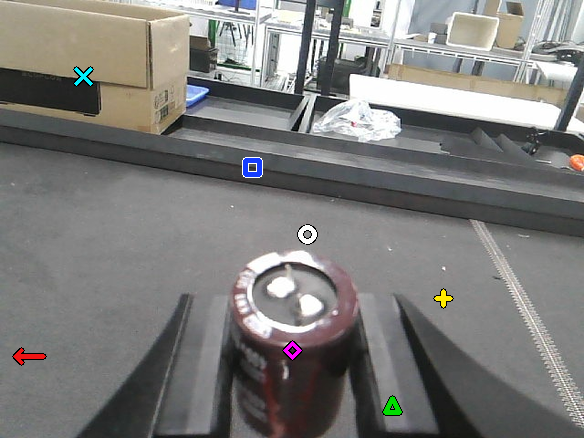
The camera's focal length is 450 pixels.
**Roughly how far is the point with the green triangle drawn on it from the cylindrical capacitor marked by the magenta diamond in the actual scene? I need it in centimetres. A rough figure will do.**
2 centimetres

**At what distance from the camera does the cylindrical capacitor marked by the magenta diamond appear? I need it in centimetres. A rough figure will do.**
10 centimetres

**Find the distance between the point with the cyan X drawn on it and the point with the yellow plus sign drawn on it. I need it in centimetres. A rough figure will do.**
81 centimetres

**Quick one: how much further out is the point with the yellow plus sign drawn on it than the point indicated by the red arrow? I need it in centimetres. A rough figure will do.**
19 centimetres

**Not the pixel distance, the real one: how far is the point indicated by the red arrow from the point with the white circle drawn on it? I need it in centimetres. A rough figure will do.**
47 centimetres

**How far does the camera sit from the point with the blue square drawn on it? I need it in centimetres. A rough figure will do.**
95 centimetres

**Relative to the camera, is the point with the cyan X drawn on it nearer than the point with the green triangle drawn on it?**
No

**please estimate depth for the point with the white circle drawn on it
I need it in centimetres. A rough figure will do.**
81 centimetres

